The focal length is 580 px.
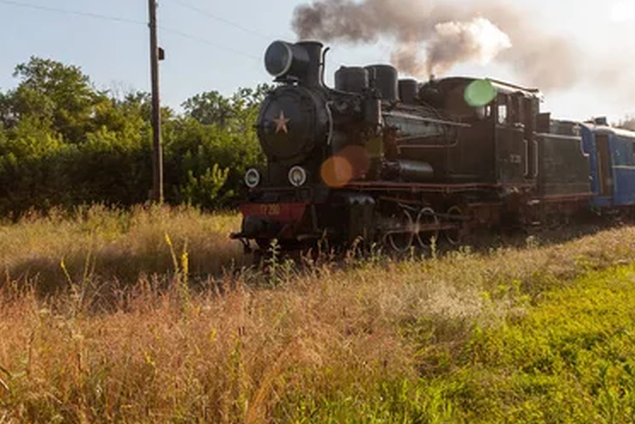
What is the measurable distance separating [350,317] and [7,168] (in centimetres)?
2162

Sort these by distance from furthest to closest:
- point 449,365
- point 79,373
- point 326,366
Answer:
point 449,365, point 326,366, point 79,373

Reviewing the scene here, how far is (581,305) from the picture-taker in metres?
6.16

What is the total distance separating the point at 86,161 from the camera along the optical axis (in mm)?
21907

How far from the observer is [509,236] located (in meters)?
14.0

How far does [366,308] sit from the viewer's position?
566 cm

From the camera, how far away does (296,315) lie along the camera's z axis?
4.84 metres

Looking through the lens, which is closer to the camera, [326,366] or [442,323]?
[326,366]

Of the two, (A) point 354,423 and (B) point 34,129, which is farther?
(B) point 34,129

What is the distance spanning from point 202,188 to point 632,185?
13803 mm

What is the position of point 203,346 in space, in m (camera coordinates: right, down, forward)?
(-0.66, 0.77, 3.40)

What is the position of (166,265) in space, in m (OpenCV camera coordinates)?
(-2.61, 0.92, 10.05)

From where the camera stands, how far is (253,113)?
105 ft

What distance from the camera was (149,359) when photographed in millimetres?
3153

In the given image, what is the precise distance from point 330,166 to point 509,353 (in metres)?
5.51

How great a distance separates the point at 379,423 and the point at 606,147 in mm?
16629

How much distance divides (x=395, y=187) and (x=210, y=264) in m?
3.59

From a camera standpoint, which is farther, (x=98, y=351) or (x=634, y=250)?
(x=634, y=250)

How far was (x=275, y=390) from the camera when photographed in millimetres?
3443

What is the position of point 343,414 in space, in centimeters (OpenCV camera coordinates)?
(14, 111, 327)

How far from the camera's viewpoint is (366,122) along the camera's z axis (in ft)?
32.1

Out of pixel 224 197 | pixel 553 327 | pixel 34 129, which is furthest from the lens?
pixel 34 129

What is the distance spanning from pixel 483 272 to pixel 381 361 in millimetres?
4020
